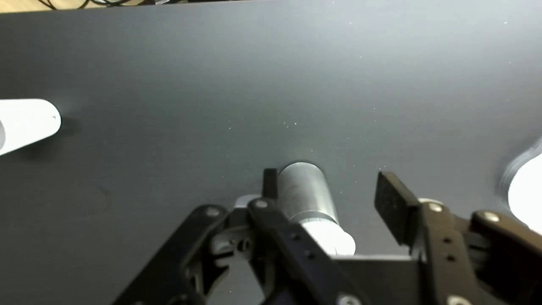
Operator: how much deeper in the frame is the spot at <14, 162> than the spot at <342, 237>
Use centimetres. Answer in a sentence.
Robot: The spot at <14, 162> is farther by 23 cm.
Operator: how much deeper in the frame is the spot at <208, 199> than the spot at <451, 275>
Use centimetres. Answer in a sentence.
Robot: The spot at <208, 199> is farther by 53 cm.
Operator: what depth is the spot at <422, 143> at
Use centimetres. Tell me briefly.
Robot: 58 cm.
